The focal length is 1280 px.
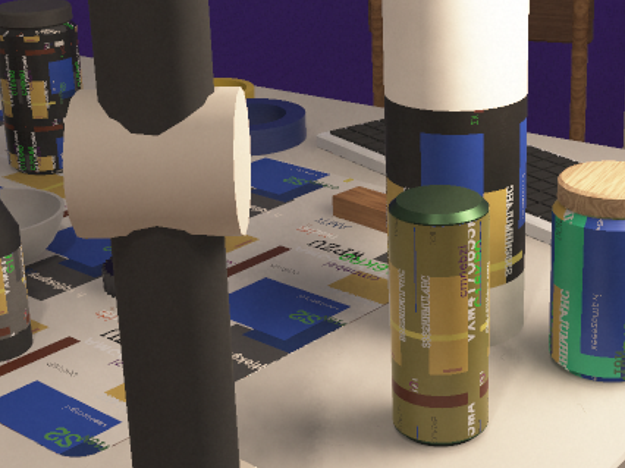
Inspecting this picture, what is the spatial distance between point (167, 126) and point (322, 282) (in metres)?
0.408

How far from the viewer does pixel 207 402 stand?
561 millimetres

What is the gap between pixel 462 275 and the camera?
65.7 centimetres

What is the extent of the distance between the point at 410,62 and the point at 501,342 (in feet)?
0.622

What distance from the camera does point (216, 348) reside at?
1.824ft

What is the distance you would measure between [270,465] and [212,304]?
169 mm

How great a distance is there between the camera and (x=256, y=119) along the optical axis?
1.267 m

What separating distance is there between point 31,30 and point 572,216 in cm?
56.6

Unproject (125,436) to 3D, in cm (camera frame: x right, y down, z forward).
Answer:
(-10.3, 11.2, 72.1)

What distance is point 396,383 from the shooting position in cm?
69.6

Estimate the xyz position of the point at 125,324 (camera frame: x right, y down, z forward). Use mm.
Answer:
(-79, 39, 552)

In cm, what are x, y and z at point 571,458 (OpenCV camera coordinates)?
(13.7, 11.9, 68.0)

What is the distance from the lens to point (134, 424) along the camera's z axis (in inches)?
22.44

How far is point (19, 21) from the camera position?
110.1 cm

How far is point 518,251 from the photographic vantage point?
2.617ft

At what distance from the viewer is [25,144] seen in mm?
1140
